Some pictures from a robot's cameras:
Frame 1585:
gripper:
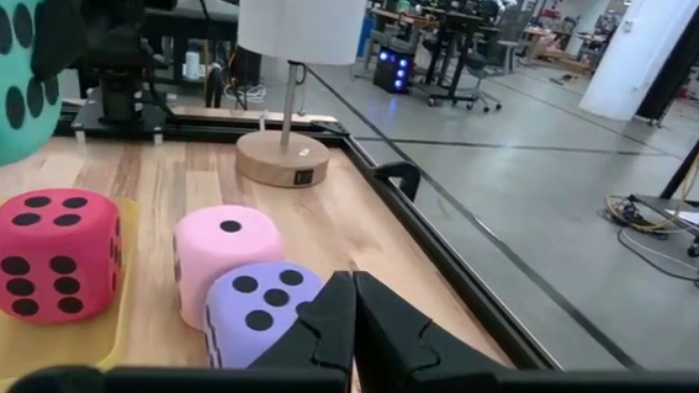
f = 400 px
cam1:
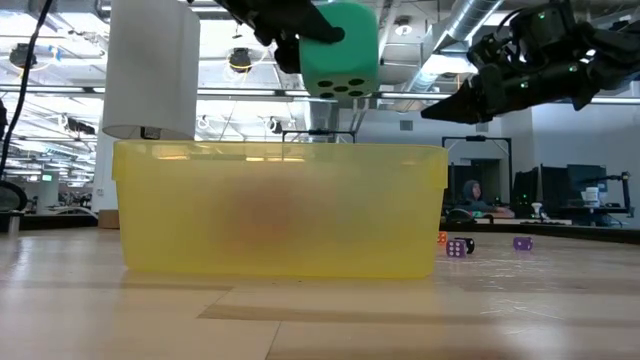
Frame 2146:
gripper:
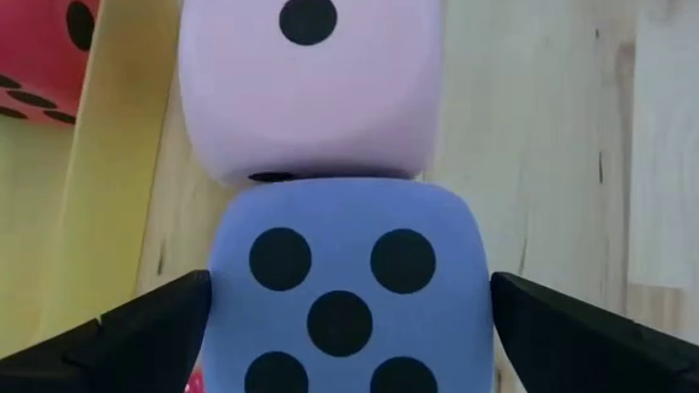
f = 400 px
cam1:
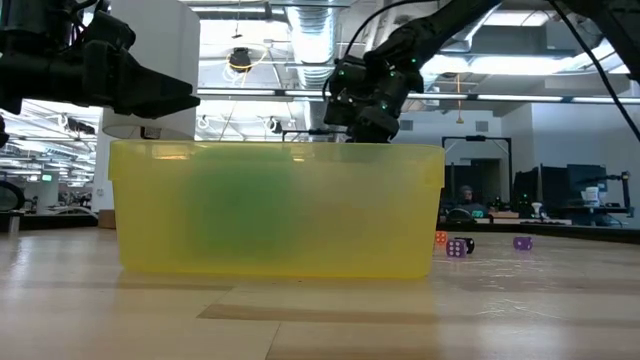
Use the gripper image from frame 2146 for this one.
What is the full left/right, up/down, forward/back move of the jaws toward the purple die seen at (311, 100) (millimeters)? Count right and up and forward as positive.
-12, 47, 22

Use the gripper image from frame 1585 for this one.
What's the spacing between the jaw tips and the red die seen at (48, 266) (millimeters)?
259

